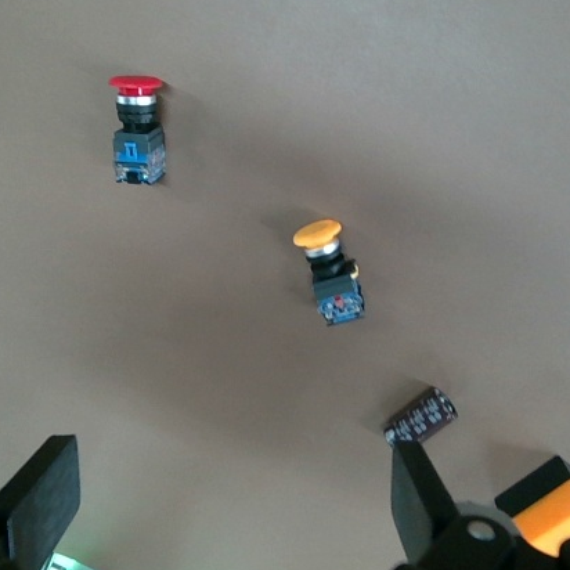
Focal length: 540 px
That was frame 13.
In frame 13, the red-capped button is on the left.
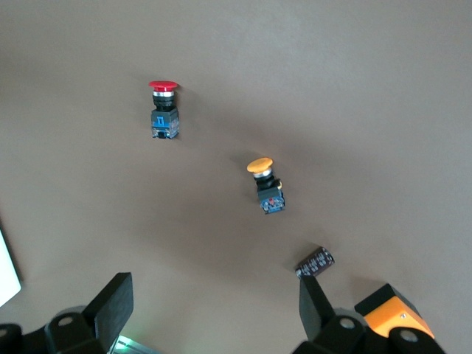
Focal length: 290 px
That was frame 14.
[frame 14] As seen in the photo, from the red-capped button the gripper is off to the right.
